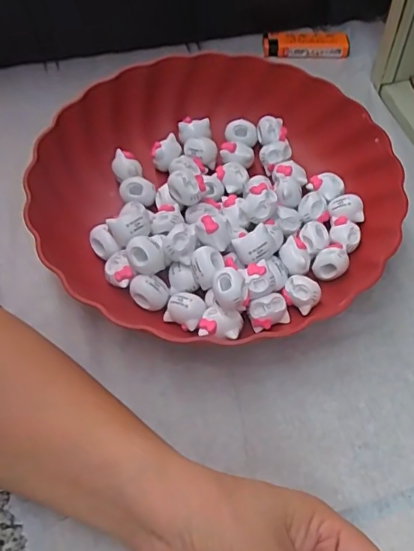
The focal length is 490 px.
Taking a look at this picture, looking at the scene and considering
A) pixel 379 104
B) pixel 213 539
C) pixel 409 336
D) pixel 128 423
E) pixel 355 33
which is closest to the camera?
pixel 213 539

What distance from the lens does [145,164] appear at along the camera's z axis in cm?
40.9

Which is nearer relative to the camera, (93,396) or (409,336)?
(93,396)

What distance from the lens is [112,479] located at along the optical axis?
238 millimetres

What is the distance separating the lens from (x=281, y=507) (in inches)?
8.74

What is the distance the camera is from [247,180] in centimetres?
37.8

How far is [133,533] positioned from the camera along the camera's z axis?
231mm

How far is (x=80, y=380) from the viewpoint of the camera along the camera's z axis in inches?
11.04

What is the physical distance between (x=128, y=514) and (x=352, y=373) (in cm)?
15.9

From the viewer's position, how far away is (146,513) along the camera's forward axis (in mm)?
225

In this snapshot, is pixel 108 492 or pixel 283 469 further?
pixel 283 469

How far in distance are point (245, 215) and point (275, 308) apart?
7.6 cm

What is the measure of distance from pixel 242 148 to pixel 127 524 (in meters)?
0.278

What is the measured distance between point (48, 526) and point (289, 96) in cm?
35.1

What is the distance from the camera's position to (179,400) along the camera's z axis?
0.302 m

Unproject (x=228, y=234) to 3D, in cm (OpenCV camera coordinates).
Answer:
(1.5, -2.6, 33.2)

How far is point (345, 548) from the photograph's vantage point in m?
0.216

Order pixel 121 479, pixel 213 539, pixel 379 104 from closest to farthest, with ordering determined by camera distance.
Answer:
1. pixel 213 539
2. pixel 121 479
3. pixel 379 104

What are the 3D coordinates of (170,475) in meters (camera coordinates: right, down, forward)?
(-0.017, 0.097, 0.234)

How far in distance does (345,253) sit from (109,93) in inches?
8.47

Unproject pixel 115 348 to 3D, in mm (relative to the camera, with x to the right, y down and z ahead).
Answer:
(-59, 48, 326)

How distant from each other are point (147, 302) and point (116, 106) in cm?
16.3

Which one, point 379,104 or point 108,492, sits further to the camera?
point 379,104
